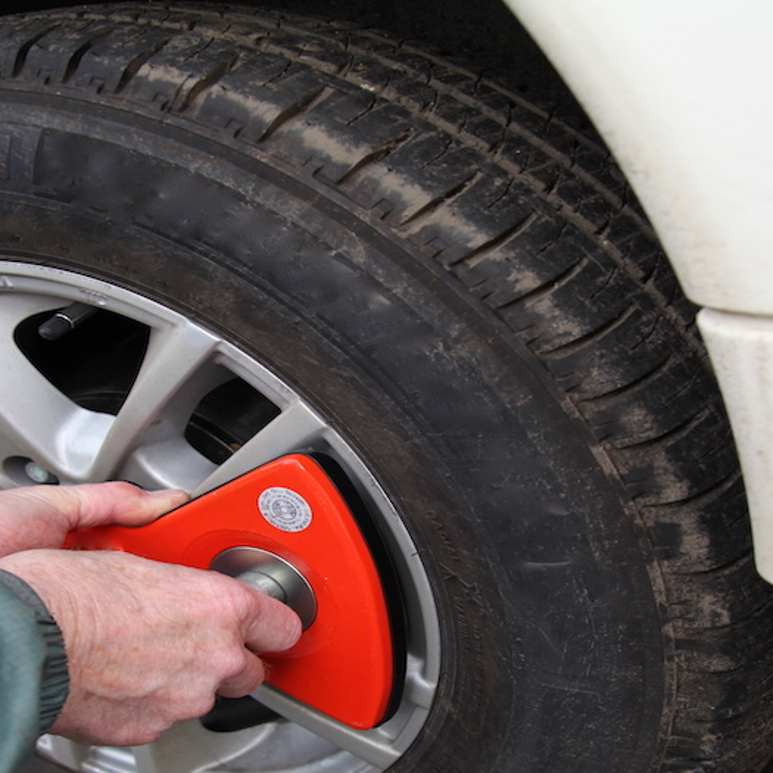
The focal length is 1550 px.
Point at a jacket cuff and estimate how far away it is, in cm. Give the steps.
Pixel: (49, 650)
Opposite edges: (12, 574), (56, 722)
Size in pixels = sqrt((56 - 12)^2 + (722 - 574)^2) = 154 px
Physical size: about 9.8 cm
Distance from the camera = focal length * physical size / size in pixels = 1550 * 9.8 / 154 = 98.6 cm
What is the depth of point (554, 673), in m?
1.173
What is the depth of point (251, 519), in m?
1.249
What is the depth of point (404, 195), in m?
1.067
